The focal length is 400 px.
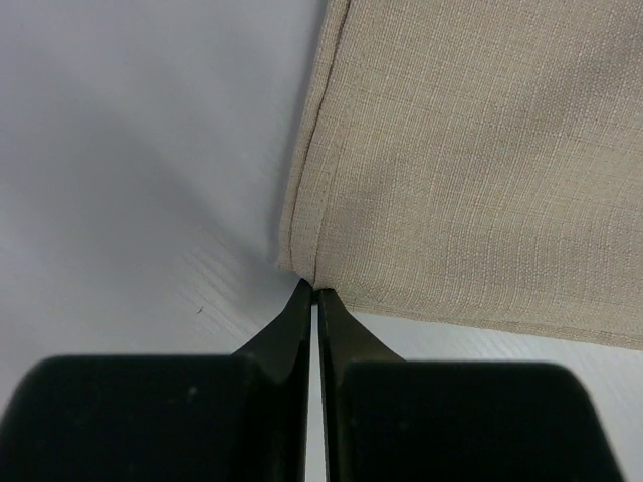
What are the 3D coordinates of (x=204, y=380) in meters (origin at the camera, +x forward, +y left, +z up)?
(0.034, 0.010, -0.012)

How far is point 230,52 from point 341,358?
10.0cm

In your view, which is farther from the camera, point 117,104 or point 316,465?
point 316,465

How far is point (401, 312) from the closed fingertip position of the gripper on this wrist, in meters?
0.035

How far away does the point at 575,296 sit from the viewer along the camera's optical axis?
0.505 feet

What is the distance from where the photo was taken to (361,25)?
0.125 metres

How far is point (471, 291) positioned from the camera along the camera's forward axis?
0.150m

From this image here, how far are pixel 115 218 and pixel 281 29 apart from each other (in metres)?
0.085

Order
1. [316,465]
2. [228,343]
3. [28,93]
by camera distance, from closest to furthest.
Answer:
[28,93]
[228,343]
[316,465]

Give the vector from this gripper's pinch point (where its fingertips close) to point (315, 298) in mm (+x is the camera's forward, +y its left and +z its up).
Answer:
(-2, -1, -2)

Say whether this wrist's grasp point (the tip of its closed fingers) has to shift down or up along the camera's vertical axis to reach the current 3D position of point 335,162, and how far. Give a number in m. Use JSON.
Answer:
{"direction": "up", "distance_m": 0.046}

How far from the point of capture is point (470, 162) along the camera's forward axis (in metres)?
0.138

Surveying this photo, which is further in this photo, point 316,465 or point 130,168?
point 316,465

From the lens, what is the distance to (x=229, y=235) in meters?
0.143

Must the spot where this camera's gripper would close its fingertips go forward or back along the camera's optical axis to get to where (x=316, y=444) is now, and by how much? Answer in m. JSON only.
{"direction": "forward", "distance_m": 0.027}

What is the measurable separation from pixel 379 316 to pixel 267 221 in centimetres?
5.7

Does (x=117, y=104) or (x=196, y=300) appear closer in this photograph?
(x=117, y=104)

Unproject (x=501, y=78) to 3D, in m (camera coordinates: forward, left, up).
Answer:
(0.132, -0.061, 0.056)

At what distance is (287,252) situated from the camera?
14.5 cm

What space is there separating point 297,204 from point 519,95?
85 mm

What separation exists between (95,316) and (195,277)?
4.2 cm

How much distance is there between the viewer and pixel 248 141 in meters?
0.133

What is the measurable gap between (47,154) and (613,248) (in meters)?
0.207

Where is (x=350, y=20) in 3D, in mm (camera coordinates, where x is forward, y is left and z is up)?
(124, -9, 71)

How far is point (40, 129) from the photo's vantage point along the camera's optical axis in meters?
0.127

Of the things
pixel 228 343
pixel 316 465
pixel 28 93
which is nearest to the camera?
pixel 28 93

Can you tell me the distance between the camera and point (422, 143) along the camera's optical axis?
13.6 centimetres
